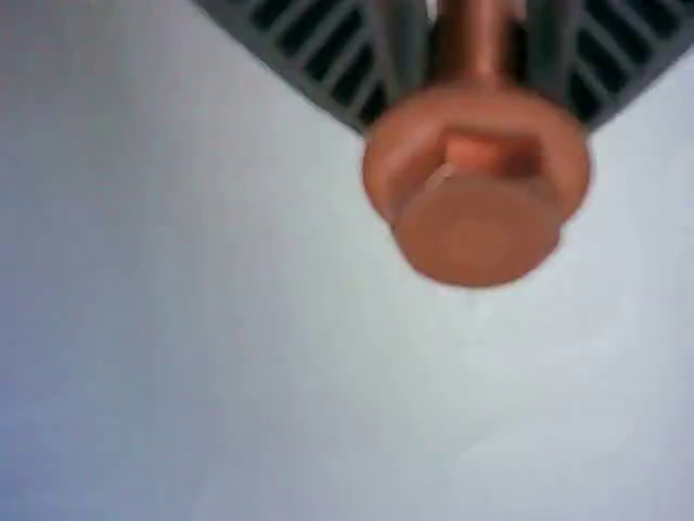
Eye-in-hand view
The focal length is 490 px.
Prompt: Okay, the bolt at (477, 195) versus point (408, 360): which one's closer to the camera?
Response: the bolt at (477, 195)

